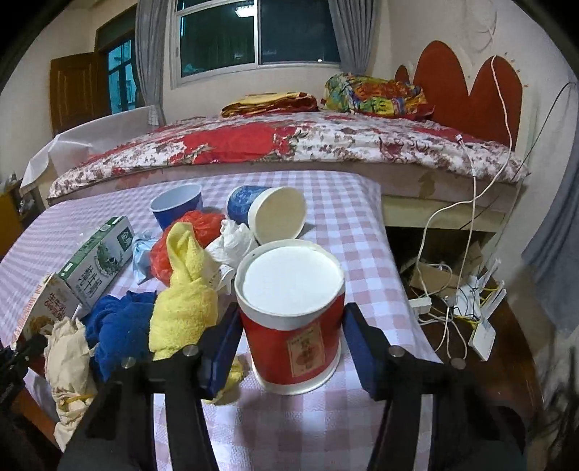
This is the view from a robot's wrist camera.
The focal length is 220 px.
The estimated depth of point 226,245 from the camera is 20.2 centimetres.
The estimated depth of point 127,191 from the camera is 47.6 centimetres.
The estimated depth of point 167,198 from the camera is 30.0 centimetres.
